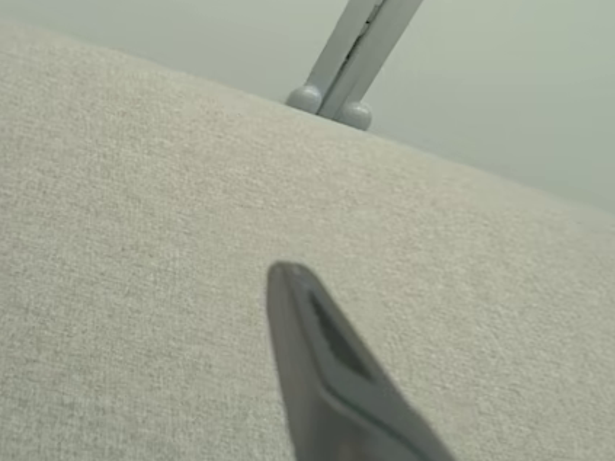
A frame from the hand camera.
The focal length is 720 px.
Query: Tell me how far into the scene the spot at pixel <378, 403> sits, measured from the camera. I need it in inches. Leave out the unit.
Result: 3.3
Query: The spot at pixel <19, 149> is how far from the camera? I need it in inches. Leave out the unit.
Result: 12.3
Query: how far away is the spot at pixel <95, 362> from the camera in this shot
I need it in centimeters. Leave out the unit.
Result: 24.6
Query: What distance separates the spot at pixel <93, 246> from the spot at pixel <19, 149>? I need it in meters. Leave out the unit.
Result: 0.068
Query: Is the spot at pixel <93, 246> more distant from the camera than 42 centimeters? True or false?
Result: False
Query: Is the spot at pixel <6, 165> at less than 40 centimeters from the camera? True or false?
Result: True
